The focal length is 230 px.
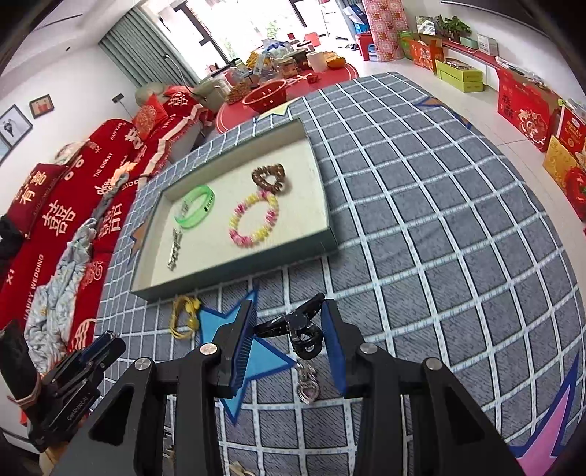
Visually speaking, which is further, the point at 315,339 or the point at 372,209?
the point at 372,209

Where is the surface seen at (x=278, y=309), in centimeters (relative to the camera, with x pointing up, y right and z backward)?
(-5.3, -0.8, -19.6)

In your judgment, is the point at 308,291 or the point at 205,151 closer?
the point at 308,291

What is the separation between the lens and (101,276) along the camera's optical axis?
2.414 feet

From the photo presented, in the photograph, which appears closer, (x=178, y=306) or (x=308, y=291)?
(x=308, y=291)

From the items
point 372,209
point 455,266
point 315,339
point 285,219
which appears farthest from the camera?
point 285,219

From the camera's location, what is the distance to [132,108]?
1987 millimetres

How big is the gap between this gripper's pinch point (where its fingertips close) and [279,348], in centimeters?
6.8

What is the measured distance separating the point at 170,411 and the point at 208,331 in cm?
11.6

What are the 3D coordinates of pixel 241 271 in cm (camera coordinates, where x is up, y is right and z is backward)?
(-2.1, -4.5, -22.0)

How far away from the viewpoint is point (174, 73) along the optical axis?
211.6 cm

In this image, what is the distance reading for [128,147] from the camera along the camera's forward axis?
1.543m

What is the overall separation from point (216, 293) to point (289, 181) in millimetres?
158

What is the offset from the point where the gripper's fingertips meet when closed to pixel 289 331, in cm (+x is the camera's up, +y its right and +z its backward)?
(-0.6, 0.0, 1.6)

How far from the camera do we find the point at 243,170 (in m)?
0.327

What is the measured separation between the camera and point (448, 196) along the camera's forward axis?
172mm

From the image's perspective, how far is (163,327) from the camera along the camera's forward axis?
0.817ft

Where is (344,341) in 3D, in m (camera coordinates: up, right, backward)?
(-0.034, 0.022, -0.078)

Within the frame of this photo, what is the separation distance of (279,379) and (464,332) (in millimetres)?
150

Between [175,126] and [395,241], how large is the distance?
191.3cm

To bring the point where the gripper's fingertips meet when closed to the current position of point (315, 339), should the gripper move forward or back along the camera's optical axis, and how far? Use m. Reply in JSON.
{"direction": "back", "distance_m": 0.019}

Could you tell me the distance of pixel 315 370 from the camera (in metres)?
0.157

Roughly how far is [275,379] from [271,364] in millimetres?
14

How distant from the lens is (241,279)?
23.1 cm

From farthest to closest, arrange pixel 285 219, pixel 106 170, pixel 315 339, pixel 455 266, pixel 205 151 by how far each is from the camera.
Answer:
pixel 106 170, pixel 205 151, pixel 285 219, pixel 455 266, pixel 315 339

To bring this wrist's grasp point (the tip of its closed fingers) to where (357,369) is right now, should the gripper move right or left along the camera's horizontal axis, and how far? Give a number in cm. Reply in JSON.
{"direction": "right", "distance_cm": 2.3}

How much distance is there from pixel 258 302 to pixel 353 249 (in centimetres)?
9.9
